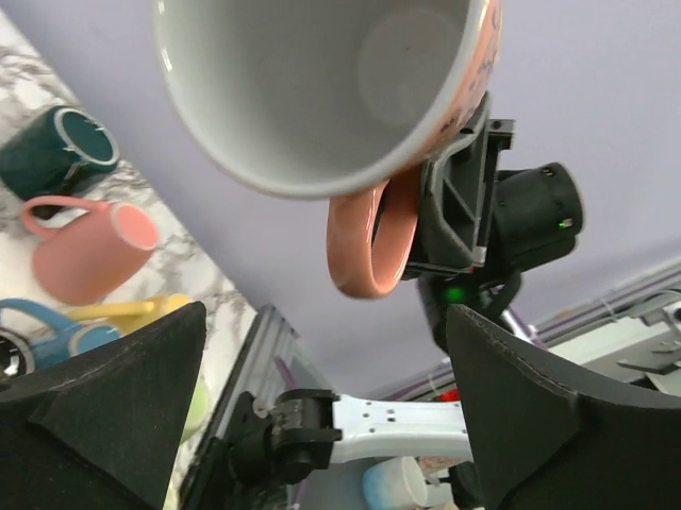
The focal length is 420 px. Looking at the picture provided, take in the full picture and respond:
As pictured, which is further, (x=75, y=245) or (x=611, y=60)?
(x=611, y=60)

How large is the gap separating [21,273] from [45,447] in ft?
1.382

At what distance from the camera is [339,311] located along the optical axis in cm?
77.4

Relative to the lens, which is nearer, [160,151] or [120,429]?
[120,429]

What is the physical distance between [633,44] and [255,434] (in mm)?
683

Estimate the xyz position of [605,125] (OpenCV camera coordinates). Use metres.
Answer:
(0.370, -0.190, 0.583)

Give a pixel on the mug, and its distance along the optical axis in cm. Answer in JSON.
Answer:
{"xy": [319, 85], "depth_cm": 13.8}

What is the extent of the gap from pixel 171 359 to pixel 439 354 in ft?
2.467

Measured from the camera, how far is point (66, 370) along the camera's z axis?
0.087 metres

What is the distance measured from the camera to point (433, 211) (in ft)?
0.517

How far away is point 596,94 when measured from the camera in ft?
1.849

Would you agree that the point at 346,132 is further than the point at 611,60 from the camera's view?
No

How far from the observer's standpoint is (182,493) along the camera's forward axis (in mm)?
432

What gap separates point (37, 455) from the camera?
0.067m

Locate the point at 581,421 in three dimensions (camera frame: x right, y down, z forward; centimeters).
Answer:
(3.7, 2.5, 6.4)

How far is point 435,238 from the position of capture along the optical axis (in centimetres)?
17.5

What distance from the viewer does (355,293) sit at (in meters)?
0.123

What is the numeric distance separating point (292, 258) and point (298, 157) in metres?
0.613
